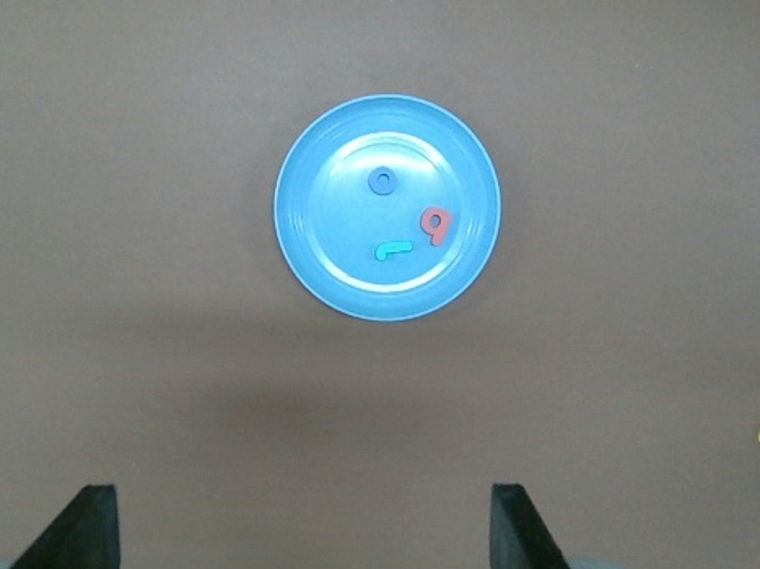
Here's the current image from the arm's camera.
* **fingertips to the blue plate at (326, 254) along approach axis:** 41 centimeters.
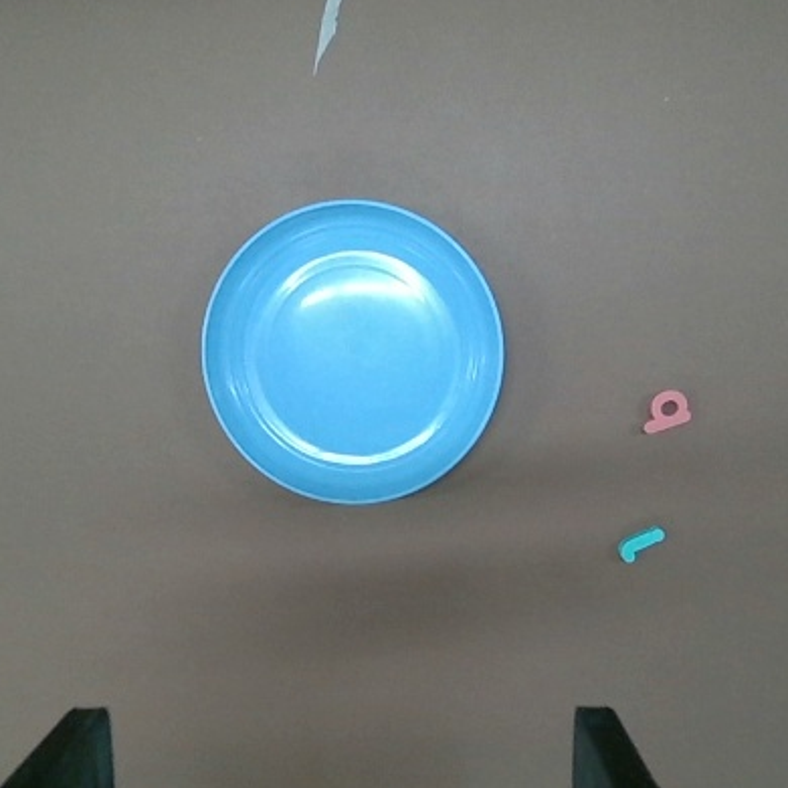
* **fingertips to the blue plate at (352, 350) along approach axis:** 37 centimeters.
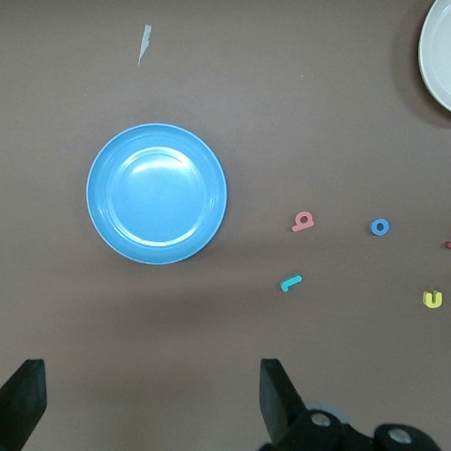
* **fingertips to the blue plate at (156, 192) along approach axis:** 37 centimeters.
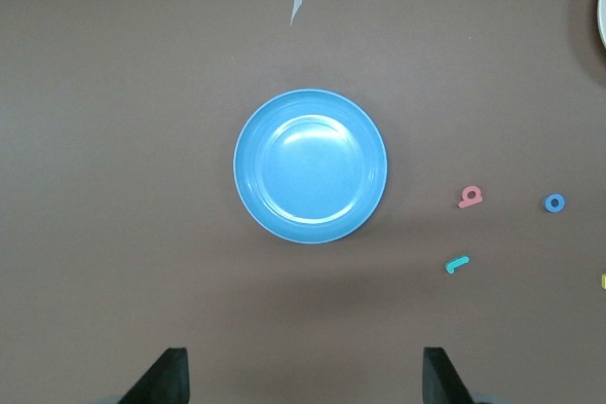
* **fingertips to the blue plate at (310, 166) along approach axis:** 37 centimeters.
